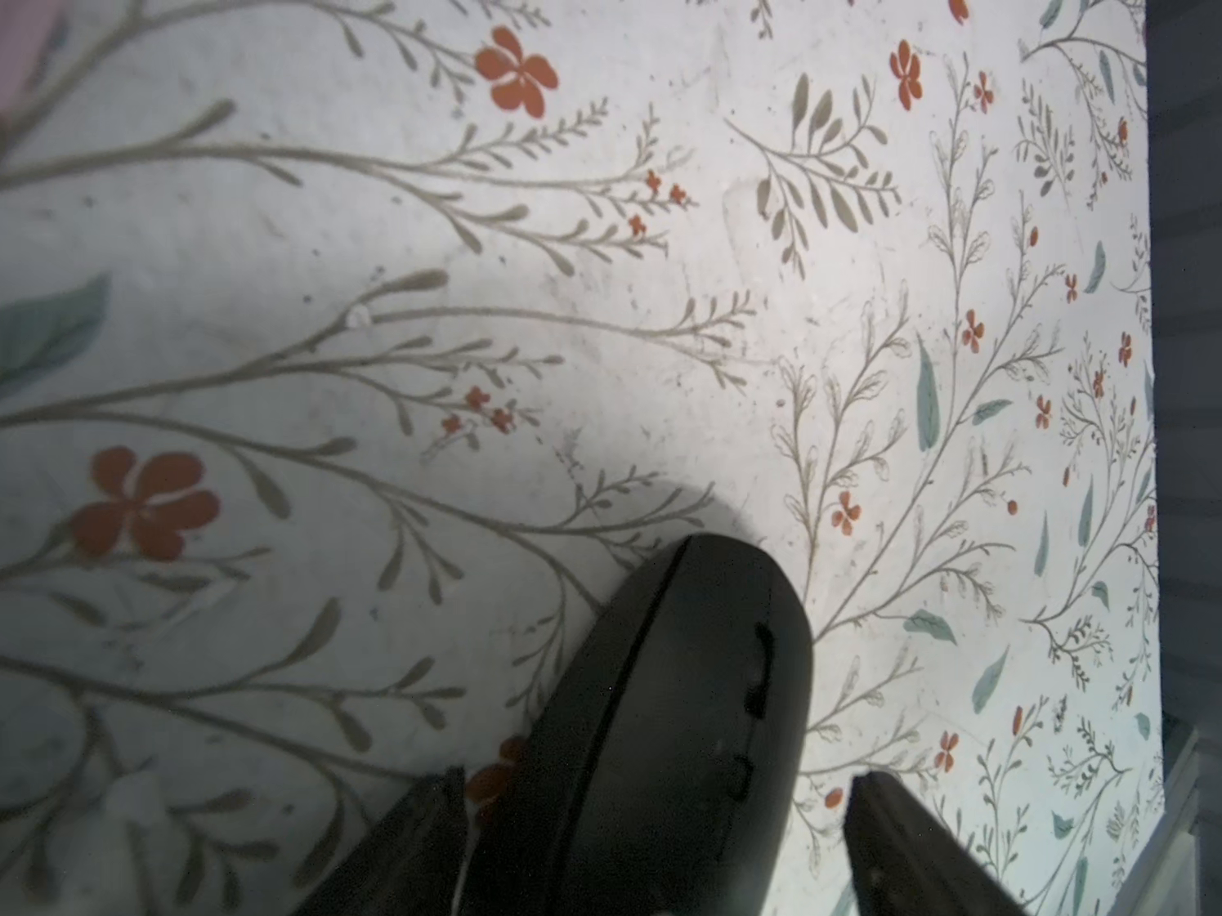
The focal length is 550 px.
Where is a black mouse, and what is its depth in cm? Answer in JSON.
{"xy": [629, 842], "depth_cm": 8.5}
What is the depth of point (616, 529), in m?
0.115
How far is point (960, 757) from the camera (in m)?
0.199
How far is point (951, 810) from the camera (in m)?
0.199
